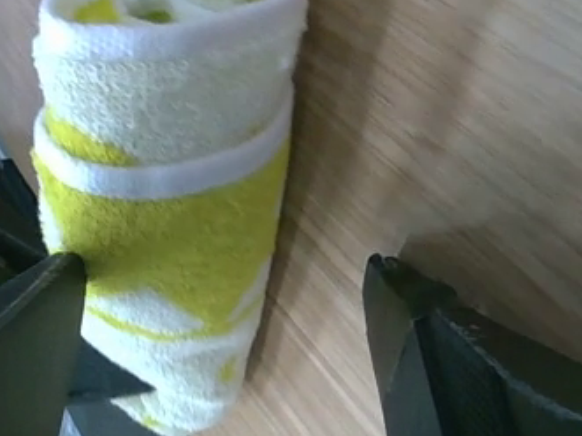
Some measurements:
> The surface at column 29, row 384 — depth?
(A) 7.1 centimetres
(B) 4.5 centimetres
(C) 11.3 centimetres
C
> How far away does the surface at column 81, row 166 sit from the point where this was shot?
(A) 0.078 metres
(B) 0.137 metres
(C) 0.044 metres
B
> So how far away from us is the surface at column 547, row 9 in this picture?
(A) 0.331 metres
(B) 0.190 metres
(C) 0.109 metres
C
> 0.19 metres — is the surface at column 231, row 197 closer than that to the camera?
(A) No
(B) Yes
B
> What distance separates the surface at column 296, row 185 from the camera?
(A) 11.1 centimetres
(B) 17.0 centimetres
B
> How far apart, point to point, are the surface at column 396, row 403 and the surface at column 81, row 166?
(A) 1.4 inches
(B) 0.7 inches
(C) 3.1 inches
C
